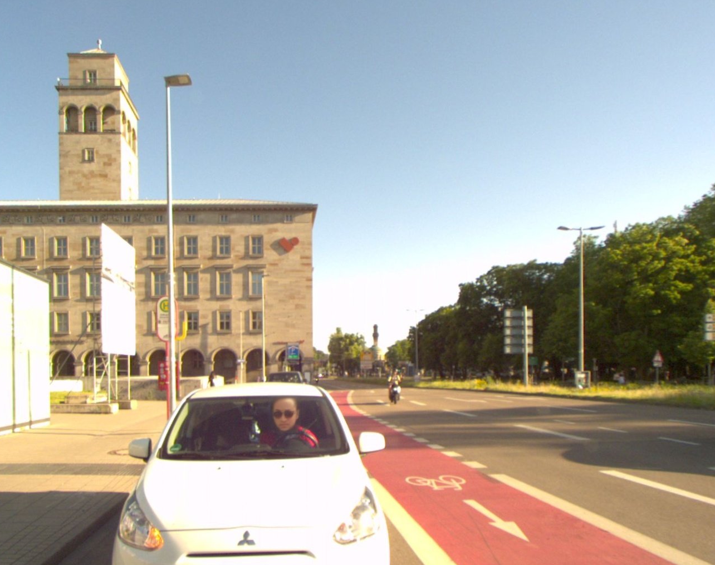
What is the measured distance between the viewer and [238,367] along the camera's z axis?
57.3 meters

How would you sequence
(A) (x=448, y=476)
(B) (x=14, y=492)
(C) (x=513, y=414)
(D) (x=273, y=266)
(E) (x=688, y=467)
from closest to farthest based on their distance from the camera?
(B) (x=14, y=492)
(A) (x=448, y=476)
(E) (x=688, y=467)
(C) (x=513, y=414)
(D) (x=273, y=266)

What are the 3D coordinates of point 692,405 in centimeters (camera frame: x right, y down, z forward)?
(1069, 413, 1763)

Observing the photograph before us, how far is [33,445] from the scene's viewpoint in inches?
399

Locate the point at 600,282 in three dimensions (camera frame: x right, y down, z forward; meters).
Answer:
(24.74, 0.55, 57.99)

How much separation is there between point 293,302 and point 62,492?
50273 mm

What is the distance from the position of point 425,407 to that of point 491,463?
13190 millimetres

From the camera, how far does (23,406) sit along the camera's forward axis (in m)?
11.8

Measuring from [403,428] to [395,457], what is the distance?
15.5 ft

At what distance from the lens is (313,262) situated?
57311 mm

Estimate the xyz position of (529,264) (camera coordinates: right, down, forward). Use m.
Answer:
(23.87, -1.88, 78.85)

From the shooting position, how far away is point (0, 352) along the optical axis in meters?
10.9

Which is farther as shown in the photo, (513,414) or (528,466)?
(513,414)

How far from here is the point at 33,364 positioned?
40.9 ft

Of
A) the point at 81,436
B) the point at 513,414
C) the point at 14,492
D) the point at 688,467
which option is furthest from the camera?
the point at 513,414

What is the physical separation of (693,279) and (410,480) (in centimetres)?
6367

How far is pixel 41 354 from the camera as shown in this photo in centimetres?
1296

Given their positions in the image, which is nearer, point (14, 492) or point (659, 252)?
point (14, 492)

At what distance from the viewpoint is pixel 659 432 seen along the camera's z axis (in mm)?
12509

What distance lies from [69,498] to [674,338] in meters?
63.8

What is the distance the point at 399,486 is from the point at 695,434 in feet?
28.1

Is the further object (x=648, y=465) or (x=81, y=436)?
(x=81, y=436)

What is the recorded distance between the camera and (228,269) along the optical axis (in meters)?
55.6
